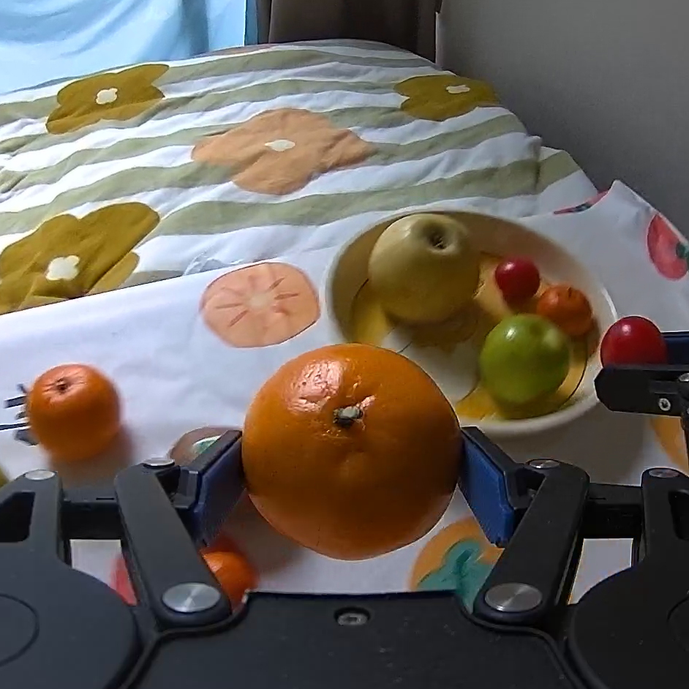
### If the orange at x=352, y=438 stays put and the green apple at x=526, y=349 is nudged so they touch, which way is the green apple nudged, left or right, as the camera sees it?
Left.

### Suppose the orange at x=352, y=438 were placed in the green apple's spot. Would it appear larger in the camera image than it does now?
No.

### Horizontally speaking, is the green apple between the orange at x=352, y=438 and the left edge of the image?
No.

